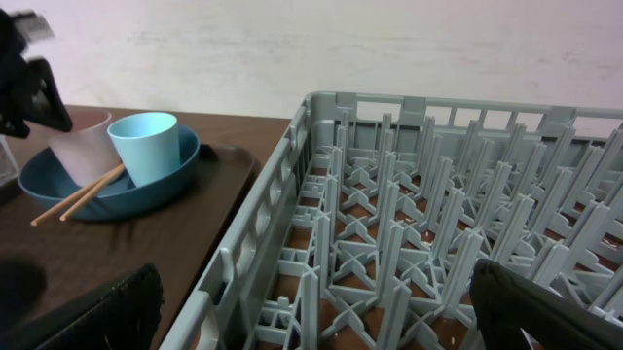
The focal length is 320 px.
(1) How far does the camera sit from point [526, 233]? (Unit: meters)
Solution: 0.327 m
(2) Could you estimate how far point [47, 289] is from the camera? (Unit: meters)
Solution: 0.281 m
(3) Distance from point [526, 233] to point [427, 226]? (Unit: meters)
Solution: 0.099 m
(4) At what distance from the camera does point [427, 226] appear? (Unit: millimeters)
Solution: 343 mm
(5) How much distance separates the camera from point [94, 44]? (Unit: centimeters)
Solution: 61.2 cm
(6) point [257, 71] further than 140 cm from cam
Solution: no
